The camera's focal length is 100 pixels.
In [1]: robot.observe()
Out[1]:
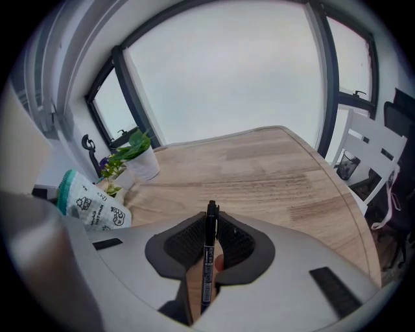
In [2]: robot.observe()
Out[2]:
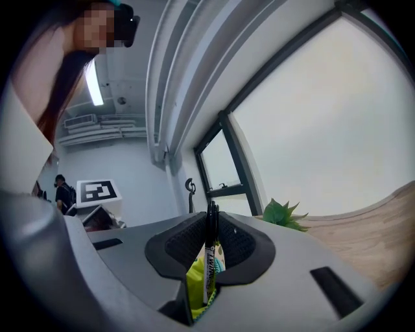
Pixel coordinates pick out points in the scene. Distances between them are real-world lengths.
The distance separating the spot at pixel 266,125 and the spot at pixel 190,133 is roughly 1.003 m.
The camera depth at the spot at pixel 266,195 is 0.844 m.
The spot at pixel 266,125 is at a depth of 0.763 m.
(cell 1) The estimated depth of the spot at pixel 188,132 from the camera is 0.899 m.
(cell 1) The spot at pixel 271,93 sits 0.562 m from the camera.
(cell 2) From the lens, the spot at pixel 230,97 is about 0.919 m away.
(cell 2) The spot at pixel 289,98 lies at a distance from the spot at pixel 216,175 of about 1.261 m.
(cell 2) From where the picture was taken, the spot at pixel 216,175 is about 1.478 m away.
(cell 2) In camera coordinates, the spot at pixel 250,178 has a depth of 0.910 m.
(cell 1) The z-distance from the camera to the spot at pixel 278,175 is 0.188 m.
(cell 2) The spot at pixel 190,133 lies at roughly 1.377 m from the camera.
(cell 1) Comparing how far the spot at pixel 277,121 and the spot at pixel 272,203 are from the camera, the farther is the spot at pixel 277,121.
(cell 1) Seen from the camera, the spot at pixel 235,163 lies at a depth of 0.263 m.
